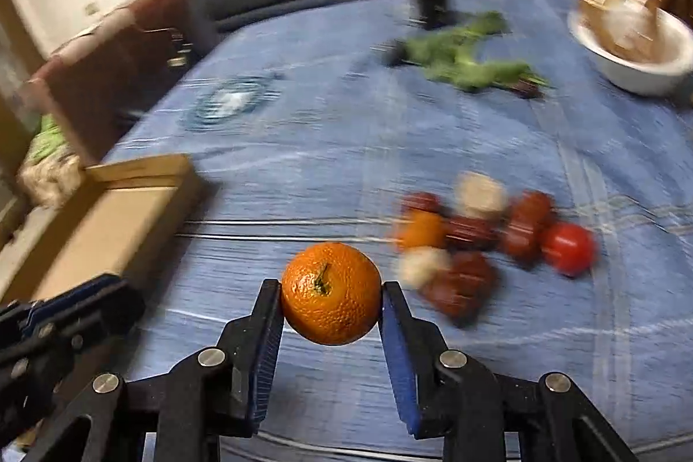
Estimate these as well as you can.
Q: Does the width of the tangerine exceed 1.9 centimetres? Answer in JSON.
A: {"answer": true}
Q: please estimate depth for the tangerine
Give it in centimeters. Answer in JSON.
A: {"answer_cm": 10.6}
